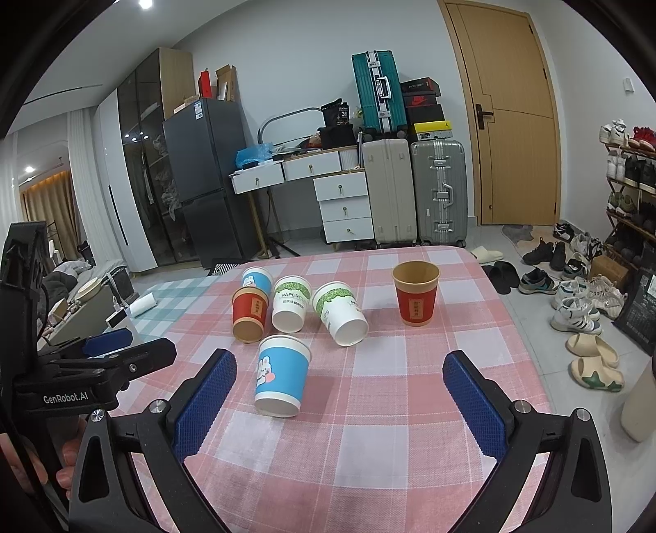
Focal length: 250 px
Along the camera's depth axis, how much farther is the red cup at 249,313 than the spot at pixel 350,403? Measure in feet. Number only.
0.4
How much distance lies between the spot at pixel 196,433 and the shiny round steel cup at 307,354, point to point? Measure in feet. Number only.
not visible
How far into the scene is the spot at pixel 240,254, counting from the camera? Measure in feet. Number only.
6.9
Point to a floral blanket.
floral blanket not found
Tell me the distance from the viewpoint to the spot at pixel 227,149. Measure in feet. Number only.
6.0
